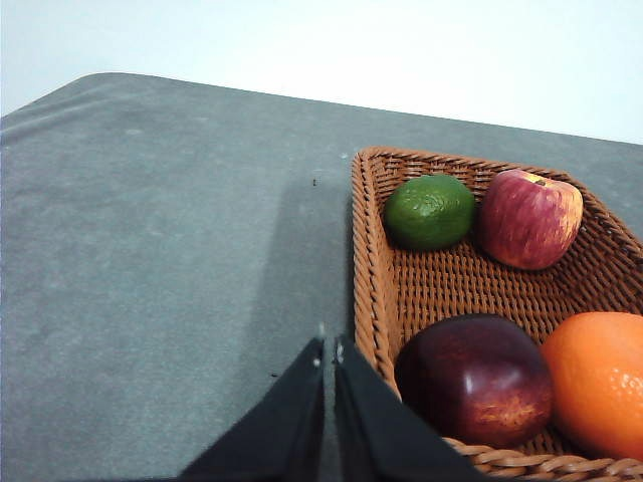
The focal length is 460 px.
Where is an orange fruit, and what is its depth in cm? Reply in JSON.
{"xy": [600, 382], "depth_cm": 20.4}
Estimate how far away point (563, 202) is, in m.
0.325
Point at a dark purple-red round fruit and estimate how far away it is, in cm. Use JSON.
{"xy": [474, 378], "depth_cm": 19.2}
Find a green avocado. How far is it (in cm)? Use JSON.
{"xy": [431, 211], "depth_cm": 33.4}
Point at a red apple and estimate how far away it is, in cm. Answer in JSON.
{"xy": [529, 217], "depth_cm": 32.5}
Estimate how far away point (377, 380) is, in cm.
10.0
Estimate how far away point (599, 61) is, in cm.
66.9
